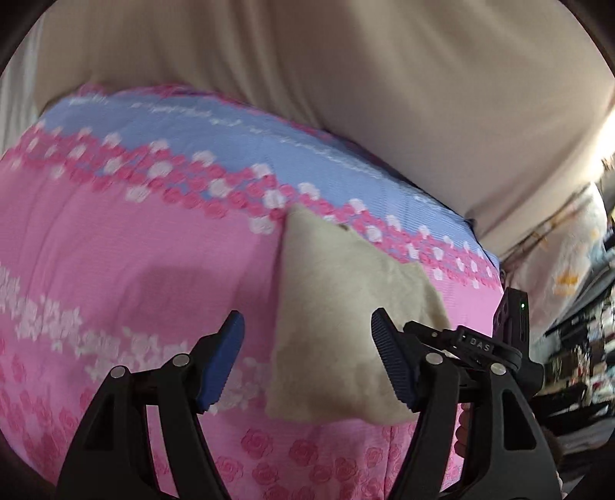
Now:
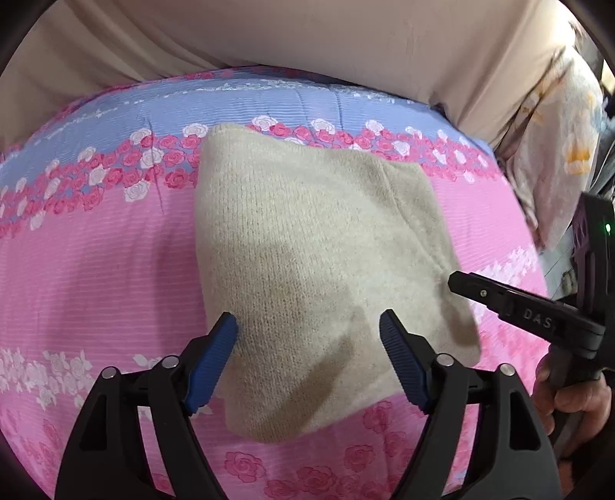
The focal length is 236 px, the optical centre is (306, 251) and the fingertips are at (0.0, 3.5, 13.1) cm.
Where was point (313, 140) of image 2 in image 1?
[386, 233]
